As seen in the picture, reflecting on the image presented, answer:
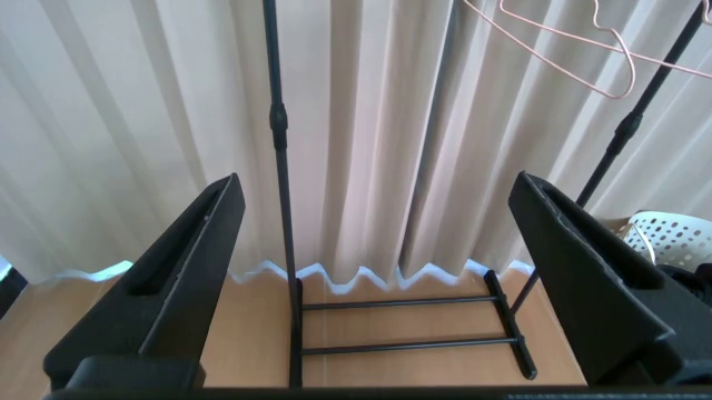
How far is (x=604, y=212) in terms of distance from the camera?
1.303 meters

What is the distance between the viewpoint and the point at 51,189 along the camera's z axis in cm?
109.6

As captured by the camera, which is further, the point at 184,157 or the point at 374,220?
the point at 374,220

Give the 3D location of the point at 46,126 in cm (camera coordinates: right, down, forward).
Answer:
(-80.1, -19.0, 95.1)

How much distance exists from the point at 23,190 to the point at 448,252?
4.572 ft

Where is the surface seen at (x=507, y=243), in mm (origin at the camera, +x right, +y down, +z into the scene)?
(572, 165, 1338)

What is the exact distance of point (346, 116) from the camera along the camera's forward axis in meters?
0.934

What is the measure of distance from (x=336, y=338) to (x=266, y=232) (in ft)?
1.461

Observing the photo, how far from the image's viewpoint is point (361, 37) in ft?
2.592

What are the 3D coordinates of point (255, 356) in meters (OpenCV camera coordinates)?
(-0.323, 0.527, 1.216)

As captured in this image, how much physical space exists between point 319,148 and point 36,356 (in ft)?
3.793

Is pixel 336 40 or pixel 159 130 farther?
pixel 159 130

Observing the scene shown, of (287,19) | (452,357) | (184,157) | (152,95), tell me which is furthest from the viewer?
(452,357)

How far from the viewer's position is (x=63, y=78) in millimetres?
869

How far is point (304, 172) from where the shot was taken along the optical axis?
3.579ft

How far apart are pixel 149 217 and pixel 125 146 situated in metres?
0.303

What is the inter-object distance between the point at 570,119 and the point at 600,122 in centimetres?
15.8

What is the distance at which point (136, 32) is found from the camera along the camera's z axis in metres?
0.802

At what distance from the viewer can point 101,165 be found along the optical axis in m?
1.057

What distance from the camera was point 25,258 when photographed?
1.278 meters

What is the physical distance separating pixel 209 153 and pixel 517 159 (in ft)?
3.007

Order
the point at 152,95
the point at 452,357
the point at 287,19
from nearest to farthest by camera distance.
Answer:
1. the point at 287,19
2. the point at 152,95
3. the point at 452,357
